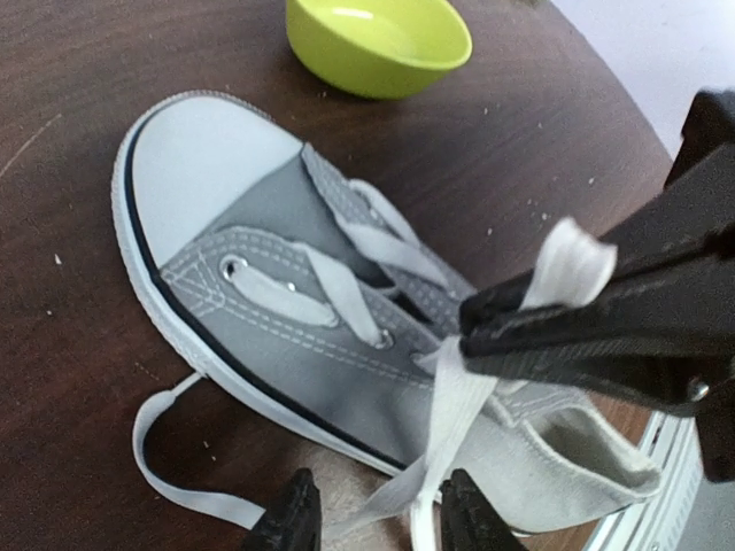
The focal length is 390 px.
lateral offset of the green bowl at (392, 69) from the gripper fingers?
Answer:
right by 0.005 m
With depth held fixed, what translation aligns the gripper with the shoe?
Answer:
left by 0.031 m, then up by 0.047 m
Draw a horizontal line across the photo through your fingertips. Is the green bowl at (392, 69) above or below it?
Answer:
above
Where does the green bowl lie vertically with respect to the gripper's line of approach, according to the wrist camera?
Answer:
up by 0.113 m
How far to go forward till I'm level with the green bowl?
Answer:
0.130 m
